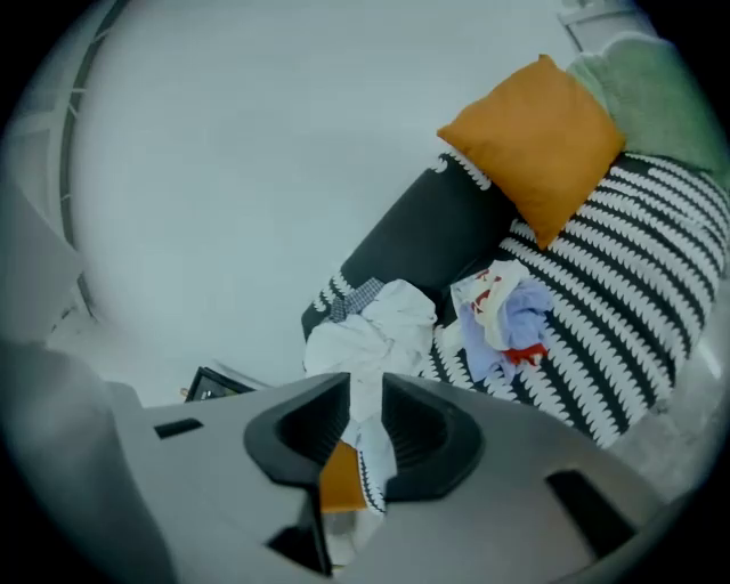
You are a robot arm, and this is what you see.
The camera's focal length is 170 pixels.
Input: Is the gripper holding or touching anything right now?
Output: White cloth is visible between its open fingers, but it isn't clear whether they are touching it.
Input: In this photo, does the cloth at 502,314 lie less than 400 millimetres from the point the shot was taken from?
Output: yes
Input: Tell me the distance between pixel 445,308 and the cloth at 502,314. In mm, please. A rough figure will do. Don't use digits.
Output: two hundred thirty-three millimetres
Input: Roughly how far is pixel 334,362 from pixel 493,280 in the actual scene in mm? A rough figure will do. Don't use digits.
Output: four hundred twenty millimetres
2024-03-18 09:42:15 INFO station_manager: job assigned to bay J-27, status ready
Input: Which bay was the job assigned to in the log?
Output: The job was assigned to bay J-27.
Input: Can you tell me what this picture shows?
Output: A gripper reaches over a black-and-white patterned seat with crumpled cloths and cushions on it, beside a pale floor.
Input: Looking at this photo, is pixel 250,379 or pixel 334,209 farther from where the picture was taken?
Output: pixel 250,379
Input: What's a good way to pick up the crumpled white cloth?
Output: Pinch a raised fold and lift gently
